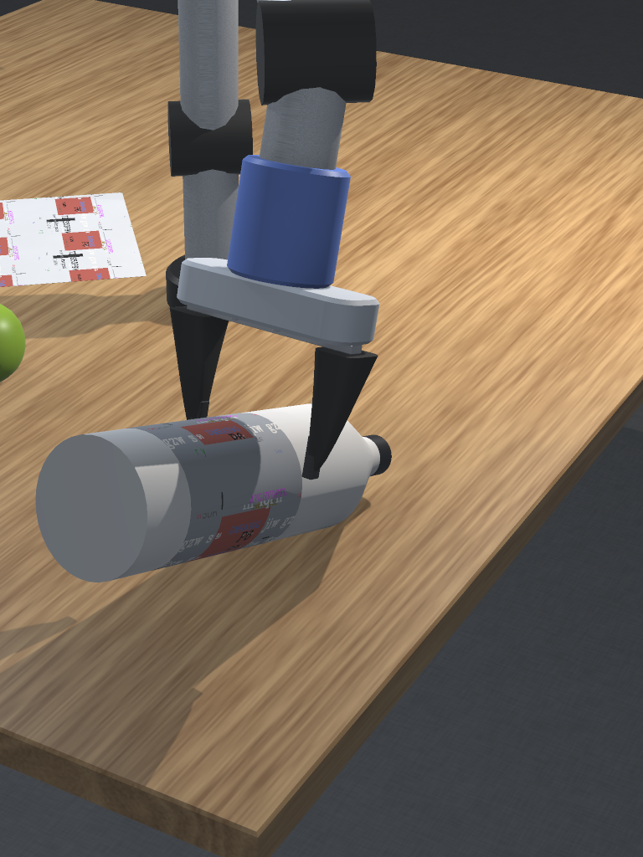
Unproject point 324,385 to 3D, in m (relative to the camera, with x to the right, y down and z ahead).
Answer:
(0.002, -0.027, 1.070)

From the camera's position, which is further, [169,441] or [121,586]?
[121,586]

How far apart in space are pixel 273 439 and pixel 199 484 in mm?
91

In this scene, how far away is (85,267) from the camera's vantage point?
5.253 ft

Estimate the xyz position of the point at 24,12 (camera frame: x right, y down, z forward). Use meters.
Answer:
(-0.406, -0.569, 2.323)

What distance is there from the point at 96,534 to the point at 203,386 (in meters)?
0.174

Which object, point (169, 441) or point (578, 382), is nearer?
point (169, 441)

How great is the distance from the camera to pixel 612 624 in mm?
2524

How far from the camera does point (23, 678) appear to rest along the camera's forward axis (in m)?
1.065

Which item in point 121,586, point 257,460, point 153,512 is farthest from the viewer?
point 121,586

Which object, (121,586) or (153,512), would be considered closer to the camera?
(153,512)

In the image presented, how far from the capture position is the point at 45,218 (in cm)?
170.3

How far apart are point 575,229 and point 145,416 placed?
55.4cm

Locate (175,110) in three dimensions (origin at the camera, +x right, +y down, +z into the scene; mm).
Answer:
(-123, -268, 1433)

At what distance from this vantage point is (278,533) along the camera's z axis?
3.642 ft

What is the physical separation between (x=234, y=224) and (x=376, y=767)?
1301mm

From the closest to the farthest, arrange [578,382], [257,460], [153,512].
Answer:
[153,512] → [257,460] → [578,382]

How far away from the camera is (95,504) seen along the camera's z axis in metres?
0.997

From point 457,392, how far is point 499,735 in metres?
1.016

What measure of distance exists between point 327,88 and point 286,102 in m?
0.027

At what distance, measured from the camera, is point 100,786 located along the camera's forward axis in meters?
0.998

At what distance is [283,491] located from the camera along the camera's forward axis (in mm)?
1086

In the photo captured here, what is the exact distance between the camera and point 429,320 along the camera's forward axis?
1.514m
